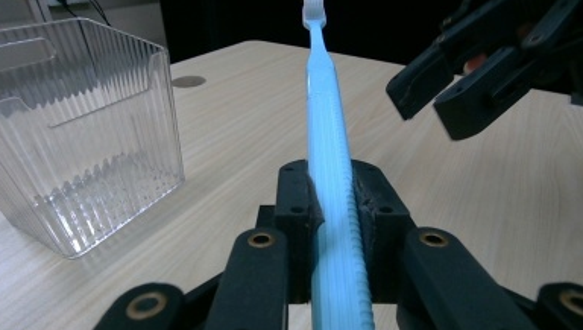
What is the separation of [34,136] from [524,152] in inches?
15.22

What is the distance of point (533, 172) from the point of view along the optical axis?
0.941 feet

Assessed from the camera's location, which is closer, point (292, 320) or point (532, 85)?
point (532, 85)

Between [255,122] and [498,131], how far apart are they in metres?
0.265

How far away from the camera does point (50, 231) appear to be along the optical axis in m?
0.194

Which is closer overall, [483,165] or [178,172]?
[178,172]

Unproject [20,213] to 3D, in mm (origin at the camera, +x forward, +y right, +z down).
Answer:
(202, -163, 29)

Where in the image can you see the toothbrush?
[325,111]

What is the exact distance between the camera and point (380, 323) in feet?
0.567

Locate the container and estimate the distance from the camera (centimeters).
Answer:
[76,134], 18.1 centimeters

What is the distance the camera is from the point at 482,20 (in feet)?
0.591

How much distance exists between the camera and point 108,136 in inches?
7.80

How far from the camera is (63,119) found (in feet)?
0.833

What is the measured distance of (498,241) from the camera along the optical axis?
22.0 centimetres

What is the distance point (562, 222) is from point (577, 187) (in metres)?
0.059

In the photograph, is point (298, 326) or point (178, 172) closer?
point (298, 326)

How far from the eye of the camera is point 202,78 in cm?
47.9

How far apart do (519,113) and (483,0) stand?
0.860 feet

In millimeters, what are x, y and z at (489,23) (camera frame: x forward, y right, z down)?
(181, 111, -79)
